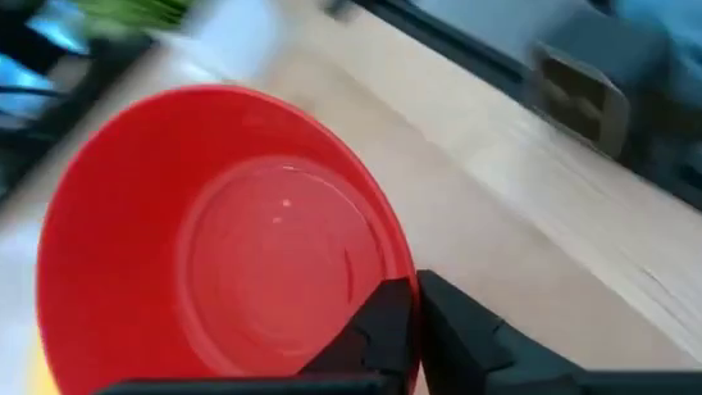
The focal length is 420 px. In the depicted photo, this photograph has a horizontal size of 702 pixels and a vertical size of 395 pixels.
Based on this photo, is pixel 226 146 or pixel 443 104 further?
pixel 443 104

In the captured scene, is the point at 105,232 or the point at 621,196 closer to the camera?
the point at 105,232

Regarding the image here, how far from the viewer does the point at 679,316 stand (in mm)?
144

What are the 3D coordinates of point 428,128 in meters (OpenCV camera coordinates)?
(0.045, -0.039, 0.239)

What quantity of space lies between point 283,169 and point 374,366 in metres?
0.085

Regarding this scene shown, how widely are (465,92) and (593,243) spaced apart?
11.1 cm

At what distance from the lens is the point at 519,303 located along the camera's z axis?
0.567 feet

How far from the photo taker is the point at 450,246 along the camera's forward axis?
20.0 centimetres

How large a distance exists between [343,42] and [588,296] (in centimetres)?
24.1

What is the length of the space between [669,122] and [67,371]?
218mm

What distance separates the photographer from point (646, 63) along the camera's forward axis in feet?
0.471

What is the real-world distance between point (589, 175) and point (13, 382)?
42.7 cm

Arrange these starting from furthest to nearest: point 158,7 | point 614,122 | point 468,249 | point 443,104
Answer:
point 158,7 → point 443,104 → point 468,249 → point 614,122

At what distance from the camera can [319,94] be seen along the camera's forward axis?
0.989 feet

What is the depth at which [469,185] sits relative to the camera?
0.210 metres

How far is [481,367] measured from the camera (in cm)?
5.9

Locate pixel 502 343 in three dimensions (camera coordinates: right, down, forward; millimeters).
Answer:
(25, 24, 65)

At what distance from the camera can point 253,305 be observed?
140 mm

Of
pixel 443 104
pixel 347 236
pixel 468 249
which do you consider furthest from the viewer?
pixel 443 104

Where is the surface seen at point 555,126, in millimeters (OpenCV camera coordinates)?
(92, -32, 184)

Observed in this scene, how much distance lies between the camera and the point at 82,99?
479mm

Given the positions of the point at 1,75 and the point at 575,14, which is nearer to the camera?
the point at 575,14

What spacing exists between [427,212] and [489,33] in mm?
122
